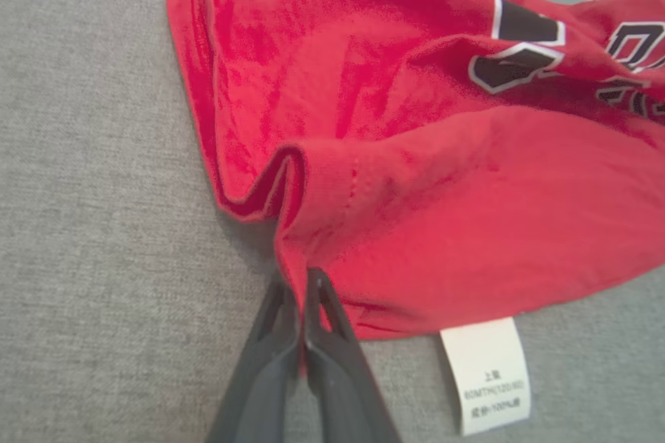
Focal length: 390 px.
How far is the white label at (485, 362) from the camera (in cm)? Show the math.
Physical size: about 3.1 cm
Endpoints: (477, 323), (499, 426)
Size in the image = sqrt((499 - 477)^2 + (426 - 323)^2) = 105 px
Distance from the camera = focal length * physical size / size in the image = 390 * 3.1 / 105 = 11.5 cm
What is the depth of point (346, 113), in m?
0.15
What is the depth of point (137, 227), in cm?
11.9
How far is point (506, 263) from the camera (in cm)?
14.0
